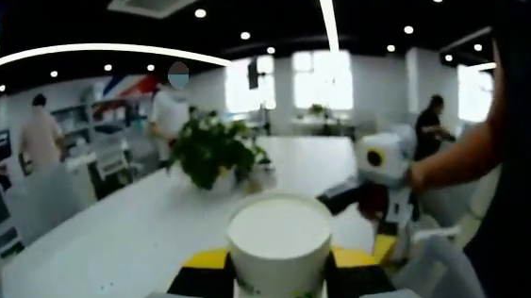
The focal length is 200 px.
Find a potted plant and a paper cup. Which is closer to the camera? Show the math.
Potted plant: at (212, 148), depth: about 68.0 cm
Paper cup: at (279, 231), depth: about 8.5 cm
Comparison: 8.5 < 68.0
Closer: paper cup
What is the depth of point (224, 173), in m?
0.761
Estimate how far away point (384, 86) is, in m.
4.451
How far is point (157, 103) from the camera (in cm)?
131.5
